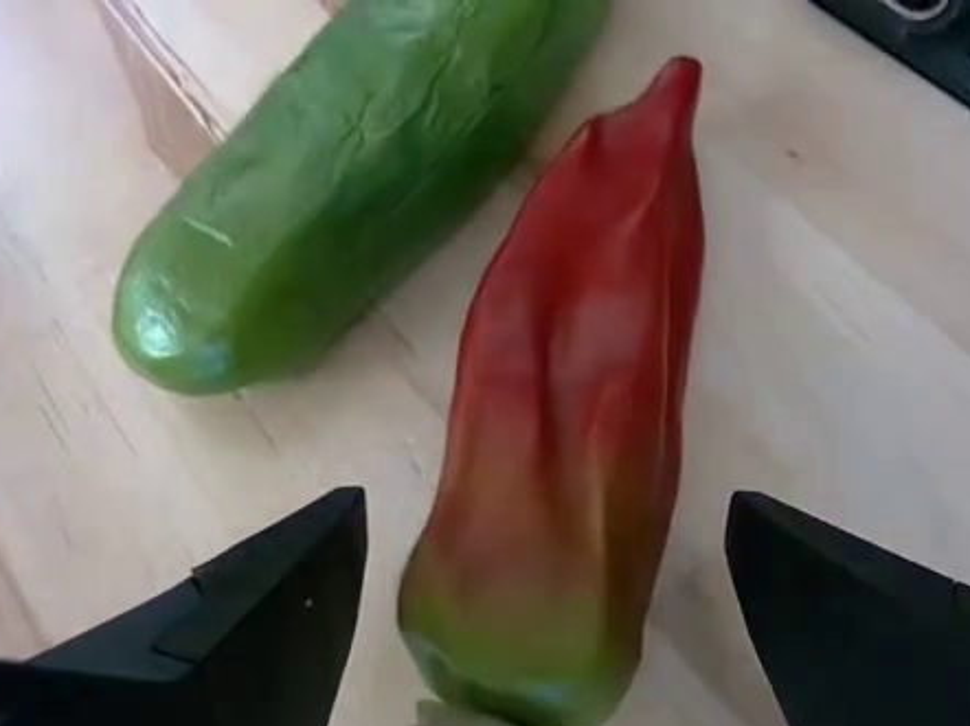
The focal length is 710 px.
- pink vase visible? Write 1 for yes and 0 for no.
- 0
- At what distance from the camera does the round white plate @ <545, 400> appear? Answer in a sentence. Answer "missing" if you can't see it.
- missing
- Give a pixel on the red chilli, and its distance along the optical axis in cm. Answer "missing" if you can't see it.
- <580, 395>, 10.3 cm
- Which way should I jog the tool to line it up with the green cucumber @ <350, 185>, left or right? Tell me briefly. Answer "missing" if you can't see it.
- left
